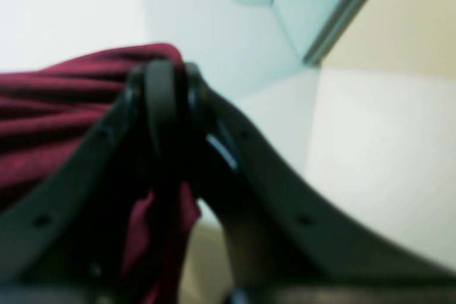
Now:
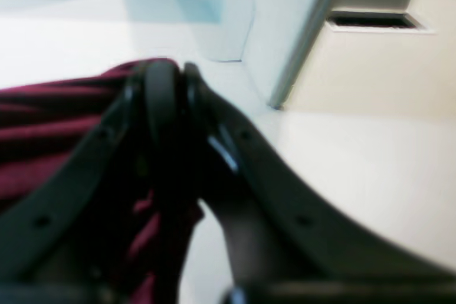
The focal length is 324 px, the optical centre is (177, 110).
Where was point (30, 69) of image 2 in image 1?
[14, 3]
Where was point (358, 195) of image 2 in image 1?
[407, 175]
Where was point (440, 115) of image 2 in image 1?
out of view
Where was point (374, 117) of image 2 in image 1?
[428, 80]
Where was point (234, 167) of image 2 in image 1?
on the gripper
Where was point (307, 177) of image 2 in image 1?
[346, 151]
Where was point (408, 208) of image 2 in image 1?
out of view
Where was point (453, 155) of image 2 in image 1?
out of view
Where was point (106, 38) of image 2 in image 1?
out of view
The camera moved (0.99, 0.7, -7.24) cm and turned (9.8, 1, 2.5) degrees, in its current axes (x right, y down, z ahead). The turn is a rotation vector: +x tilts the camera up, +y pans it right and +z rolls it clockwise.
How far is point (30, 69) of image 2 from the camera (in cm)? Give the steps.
Same point in image 1: (14, 3)
Lens distortion: small
Corrected for the turn = (14, 3) rotated by (-9.8, -1, -2.5) degrees = (10, 68)
Shift in x = 10 − 30 = -20 px
Pixels from centre = 10 − 177 = -167 px
Depth = (focal length × move right − pixels from centre × move ahead) / shift = (324 × 0.99 − (-167) × (-7.24)) / (-20) = (320.76 − 1209.08) / (-20) = -888.32 / (-20) = 44.4 cm
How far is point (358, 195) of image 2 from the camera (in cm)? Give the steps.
Same point in image 1: (407, 175)
Lens distortion: small
Corrected for the turn = (407, 175) rotated by (-9.8, -1, -2.5) degrees = (413, 223)
Shift in x = 413 − 358 = 55 px
Pixels from centre = 413 − 177 = 236 px
Depth = (focal length × move right − pixels from centre × move ahead) / shift = (324 × 0.99 − 236 × (-7.24)) / 55 = (320.76 − (-1708.64)) / 55 = 2029.4 / 55 = 36.9 cm
